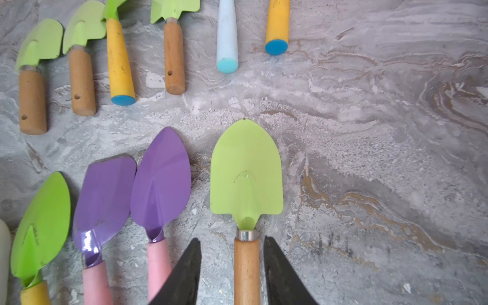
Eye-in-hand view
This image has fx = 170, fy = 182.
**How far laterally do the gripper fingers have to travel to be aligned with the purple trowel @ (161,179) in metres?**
left 0.075 m

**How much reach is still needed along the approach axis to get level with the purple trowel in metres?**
approx. 0.080 m

